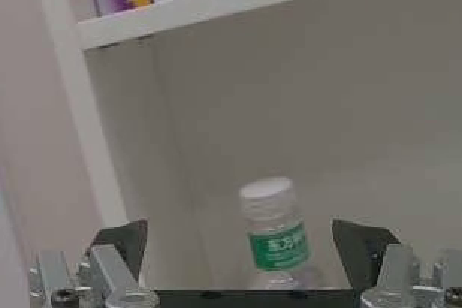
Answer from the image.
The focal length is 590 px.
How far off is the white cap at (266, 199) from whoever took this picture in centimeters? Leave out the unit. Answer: 40.8
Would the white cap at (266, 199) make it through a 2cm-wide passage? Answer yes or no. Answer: no
